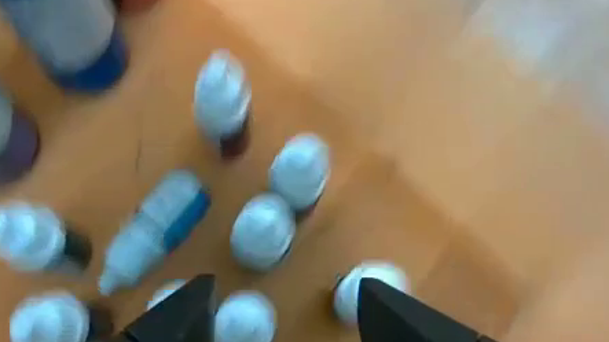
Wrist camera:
Ignoring sideways offset, the bottle at (x=36, y=243) is ahead of the fingertips along the approach axis by 2.0cm.
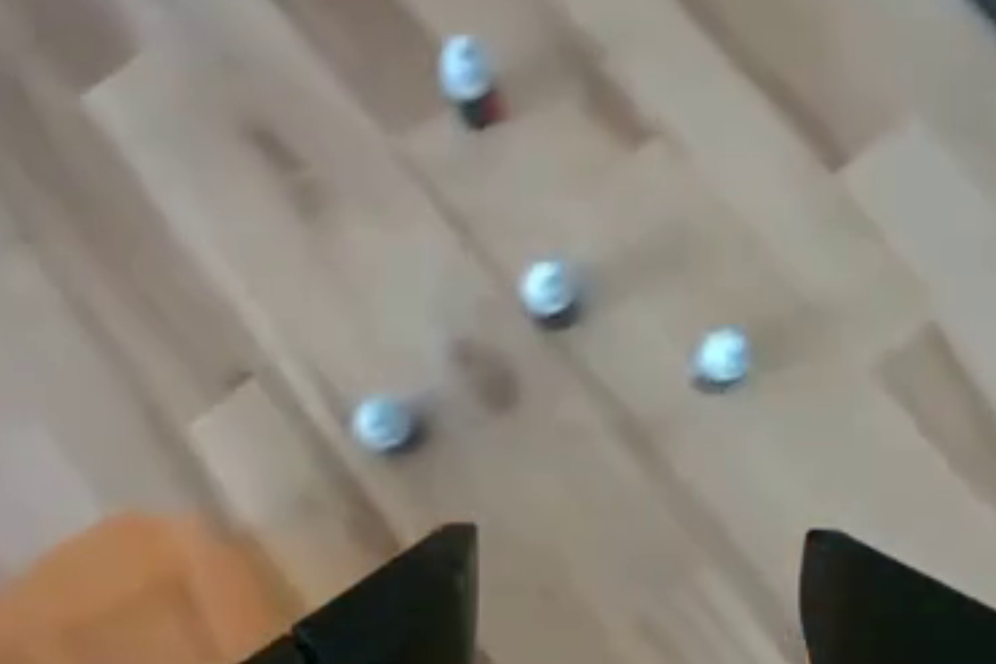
Ignoring sideways offset, the white cap at (x=467, y=70) is ahead of the fingertips along the approach axis by 24.3cm.
